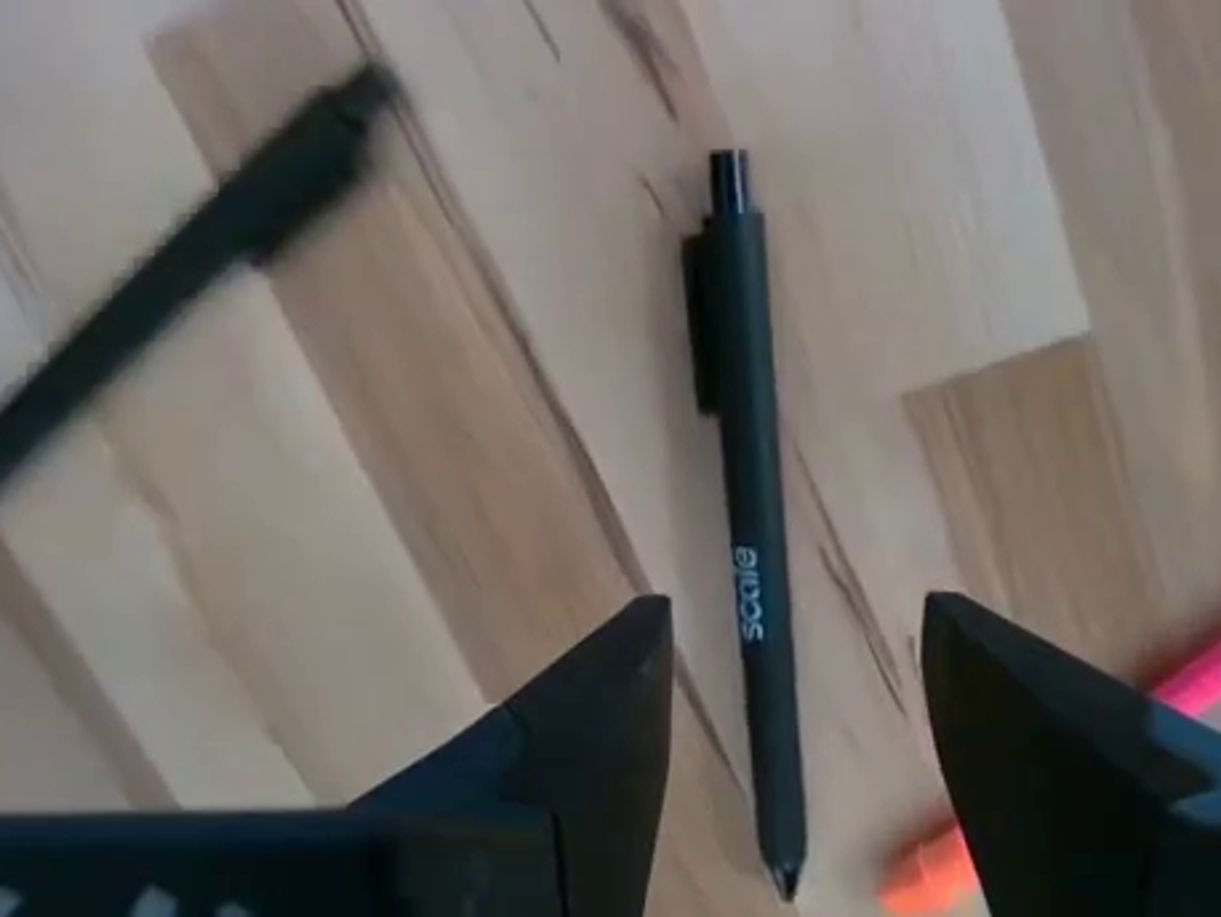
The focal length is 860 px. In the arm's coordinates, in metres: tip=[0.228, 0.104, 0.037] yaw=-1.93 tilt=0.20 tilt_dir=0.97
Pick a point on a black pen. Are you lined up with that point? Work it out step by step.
Black pen: at (747, 521)
Going straight down, the gripper lands at: (838, 505)
Gap right in the picture ≈ -0.015 m
Gap up in the picture ≈ -0.002 m
Picture right, in the arm's axes = (cos(yaw), sin(yaw)) = (cos(-1.93), sin(-1.93)) = (-0.352, -0.936)
Picture up, in the arm's axes = (-sin(yaw), cos(yaw)) = (0.936, -0.352)
Move = gap right × picture right + gap up × picture up = -0.015 × (-0.352, -0.936) + (-0.002) × (0.936, -0.352) = (0.003, 0.015) m
Target = tip + move = (0.228, 0.104) + (0.003, 0.015) = (0.231, 0.119) m
Distance to move = √(0.003² + 0.015²) = 0.015 m
Lined up (within 0.02 m)? 0.015 < 0.02, so yes
